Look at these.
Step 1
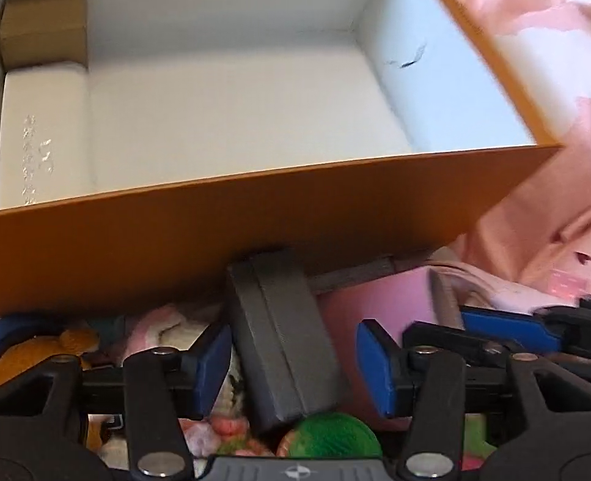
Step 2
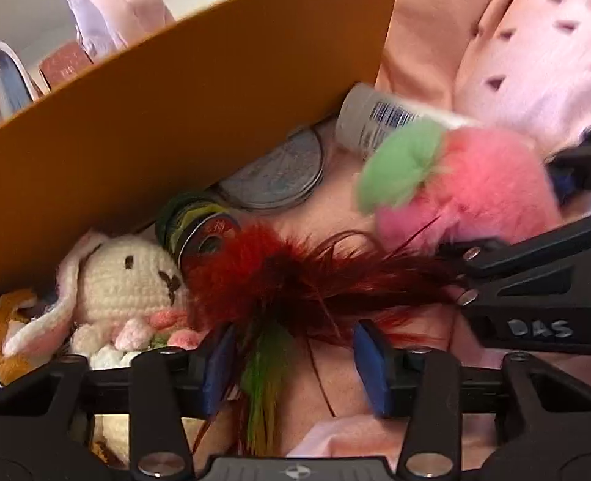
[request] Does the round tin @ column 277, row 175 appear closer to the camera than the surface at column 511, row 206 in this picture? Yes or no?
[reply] No
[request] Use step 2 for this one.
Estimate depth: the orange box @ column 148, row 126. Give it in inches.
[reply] 7.4
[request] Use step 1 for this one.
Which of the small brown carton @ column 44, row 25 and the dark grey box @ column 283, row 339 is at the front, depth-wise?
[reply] dark grey box
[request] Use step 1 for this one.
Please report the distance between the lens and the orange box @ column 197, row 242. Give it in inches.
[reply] 7.2
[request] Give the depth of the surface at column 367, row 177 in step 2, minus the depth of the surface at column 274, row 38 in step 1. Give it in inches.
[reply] -6.7
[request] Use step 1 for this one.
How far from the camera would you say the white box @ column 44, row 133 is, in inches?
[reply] 9.5
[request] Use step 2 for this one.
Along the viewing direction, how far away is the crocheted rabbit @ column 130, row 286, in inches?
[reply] 7.3
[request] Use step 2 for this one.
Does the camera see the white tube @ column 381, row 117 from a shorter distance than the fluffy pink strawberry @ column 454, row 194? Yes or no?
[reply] No
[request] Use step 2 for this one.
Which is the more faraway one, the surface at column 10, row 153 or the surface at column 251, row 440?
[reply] surface at column 251, row 440
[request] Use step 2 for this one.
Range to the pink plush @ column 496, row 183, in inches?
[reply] 6.5
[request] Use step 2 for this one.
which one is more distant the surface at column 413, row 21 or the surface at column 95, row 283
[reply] surface at column 413, row 21
